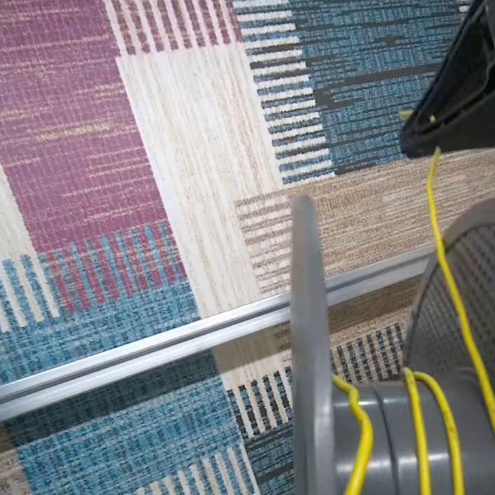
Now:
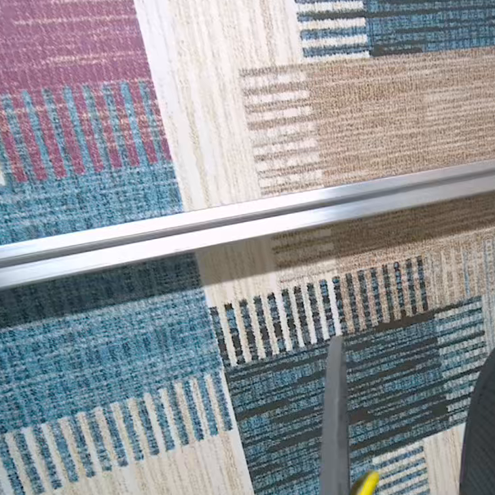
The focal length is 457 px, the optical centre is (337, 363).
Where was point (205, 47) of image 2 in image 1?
[207, 189]
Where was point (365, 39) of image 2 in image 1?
[330, 163]
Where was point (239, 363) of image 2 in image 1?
[255, 434]
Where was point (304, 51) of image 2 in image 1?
[283, 180]
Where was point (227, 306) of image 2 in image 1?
[241, 387]
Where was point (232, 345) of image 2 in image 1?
[248, 419]
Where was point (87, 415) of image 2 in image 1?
out of view
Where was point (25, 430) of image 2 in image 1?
out of view
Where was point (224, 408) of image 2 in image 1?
[246, 475]
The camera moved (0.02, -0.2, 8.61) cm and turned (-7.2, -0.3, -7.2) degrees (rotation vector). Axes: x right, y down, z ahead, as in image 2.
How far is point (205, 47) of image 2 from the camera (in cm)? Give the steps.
In image 1: (207, 189)
Lens distortion: small, but non-square pixels can throw off triangulation
Depth ≈ 40.5 cm
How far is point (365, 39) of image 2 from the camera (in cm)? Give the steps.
In image 1: (330, 163)
Lens distortion: small, but non-square pixels can throw off triangulation
Depth ≈ 45.4 cm
